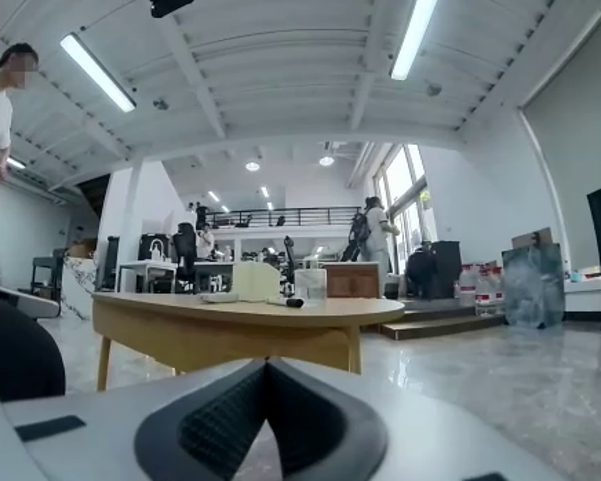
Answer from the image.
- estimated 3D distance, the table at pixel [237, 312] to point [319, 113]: 3.29 m
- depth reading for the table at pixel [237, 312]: 0.29 m
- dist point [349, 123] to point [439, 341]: 3.03 m
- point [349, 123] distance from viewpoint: 2.99 m
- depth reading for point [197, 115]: 2.59 m
